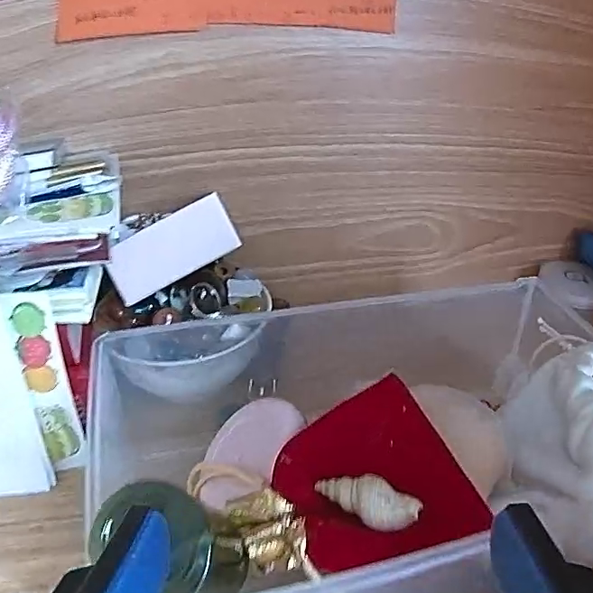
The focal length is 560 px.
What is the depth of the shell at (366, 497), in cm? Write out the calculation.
Physical span ~ 3.2 cm
Opposite edges: (335, 478), (411, 524)
Apparent span = sqrt((411 - 335)**2 + (524 - 478)**2) = 89 px
Distance from the camera = focal length * physical span / apparent span = 560 * 3.2 / 89 = 20.1 cm
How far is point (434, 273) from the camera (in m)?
0.43
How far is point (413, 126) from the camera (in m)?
0.35
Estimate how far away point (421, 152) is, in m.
0.37
